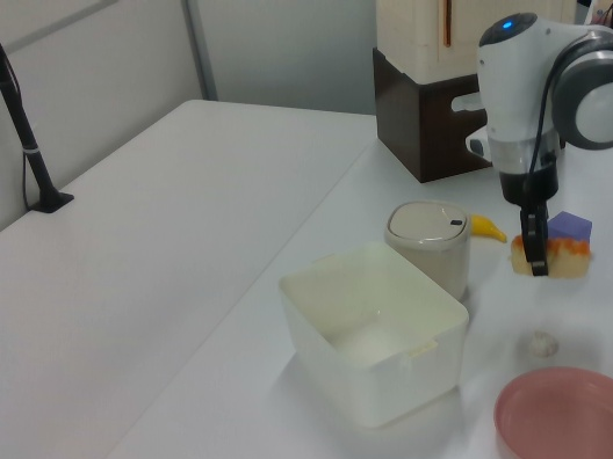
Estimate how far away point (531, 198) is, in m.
0.936
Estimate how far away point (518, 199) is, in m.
0.944
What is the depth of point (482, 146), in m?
0.951
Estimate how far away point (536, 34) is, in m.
0.815
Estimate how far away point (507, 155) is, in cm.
89.9
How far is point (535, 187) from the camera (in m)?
0.925
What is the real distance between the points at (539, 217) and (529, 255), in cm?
5.5
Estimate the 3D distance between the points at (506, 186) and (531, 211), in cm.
4.7
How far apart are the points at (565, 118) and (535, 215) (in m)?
0.195
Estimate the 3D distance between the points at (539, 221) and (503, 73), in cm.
21.8
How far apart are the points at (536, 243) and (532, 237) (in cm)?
1.5
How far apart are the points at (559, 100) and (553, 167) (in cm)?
16.0
